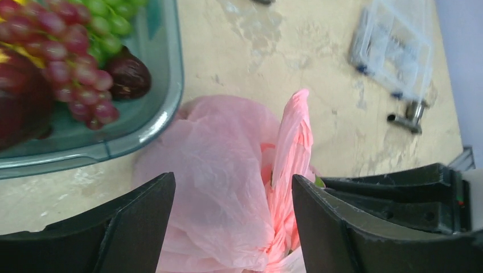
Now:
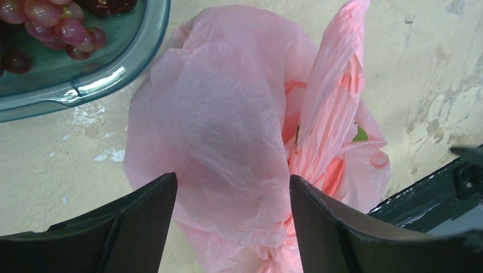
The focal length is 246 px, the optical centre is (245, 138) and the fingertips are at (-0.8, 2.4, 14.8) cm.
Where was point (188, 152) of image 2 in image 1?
[193, 186]
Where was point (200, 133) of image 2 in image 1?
[203, 174]
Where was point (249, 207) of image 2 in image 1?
[240, 230]
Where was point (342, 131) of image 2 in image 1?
[302, 173]
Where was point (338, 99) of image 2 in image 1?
[297, 151]
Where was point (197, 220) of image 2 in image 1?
[197, 244]
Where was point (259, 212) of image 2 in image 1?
[248, 237]
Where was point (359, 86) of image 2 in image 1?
[310, 141]
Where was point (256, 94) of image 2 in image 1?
[242, 147]
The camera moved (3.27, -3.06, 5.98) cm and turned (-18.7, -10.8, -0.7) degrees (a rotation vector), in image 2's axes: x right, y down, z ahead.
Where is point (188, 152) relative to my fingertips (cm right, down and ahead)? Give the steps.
Match in image 1: (193, 186)
Lens distortion: small
With the camera's turn undone = (193, 186) rotated by (18.7, 10.8, 0.7) degrees = (241, 104)
Parallax in x = 241 − 188 = 53 px
Pixels from centre = 241 − 245 = -4 px
Depth = (focal length × move right − pixels from centre × move ahead) ÷ parallax = (246 × 3.27 − (-4) × 5.98) ÷ 53 = (804.42 − (-23.92)) ÷ 53 = 828.34 ÷ 53 = 15.6 cm
Right of the camera = (x − centre x) × depth ÷ focal length = (188 − 245) × 15.6 ÷ 246 = -3.6 cm
Down from the camera = (y − centre y) × depth ÷ focal length = (152 − 138) × 15.6 ÷ 246 = 0.9 cm
Offset = (right, down, depth) − fingertips = (-3.6, 0.9, 15.6) − (-0.8, 2.4, 14.8) = (-2.8, -1.5, 0.8) cm
Would the fingertips close on that exact spot? no
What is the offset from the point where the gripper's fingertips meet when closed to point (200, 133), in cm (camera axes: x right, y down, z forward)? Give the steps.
Match in image 1: (203, 174)
Lens distortion: small
With the camera's turn undone = (203, 174) rotated by (18.7, 10.8, 0.7) degrees = (250, 93)
Parallax in x = 250 − 200 = 50 px
Pixels from centre = 250 − 245 = 5 px
Depth = (focal length × move right − pixels from centre × move ahead) ÷ parallax = (246 × 3.27 − 5 × 5.98) ÷ 50 = (804.42 − 29.9) ÷ 50 = 774.52 ÷ 50 = 15.5 cm
Right of the camera = (x − centre x) × depth ÷ focal length = (200 − 245) × 15.5 ÷ 246 = -2.8 cm
Down from the camera = (y − centre y) × depth ÷ focal length = (133 − 138) × 15.5 ÷ 246 = -0.3 cm
Offset = (right, down, depth) − fingertips = (-2.8, -0.3, 15.5) − (-0.8, 2.4, 14.8) = (-2.0, -2.7, 0.7) cm
Would the fingertips close on that exact spot? no
